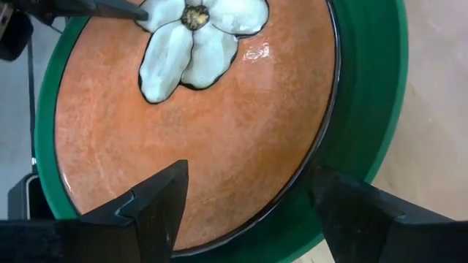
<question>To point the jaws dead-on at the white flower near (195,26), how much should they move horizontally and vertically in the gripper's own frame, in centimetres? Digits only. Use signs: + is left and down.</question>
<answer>3.6, -6.4</answer>
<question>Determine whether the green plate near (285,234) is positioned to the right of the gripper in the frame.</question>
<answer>yes</answer>
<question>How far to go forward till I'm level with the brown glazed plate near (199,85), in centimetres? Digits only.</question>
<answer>6.3</answer>
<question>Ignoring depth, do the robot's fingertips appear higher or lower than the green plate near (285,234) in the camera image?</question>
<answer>higher</answer>
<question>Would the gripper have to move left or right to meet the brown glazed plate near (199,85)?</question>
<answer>left</answer>
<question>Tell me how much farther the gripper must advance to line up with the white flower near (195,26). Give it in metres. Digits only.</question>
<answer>0.083</answer>
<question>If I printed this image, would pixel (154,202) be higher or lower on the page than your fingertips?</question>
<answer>lower</answer>
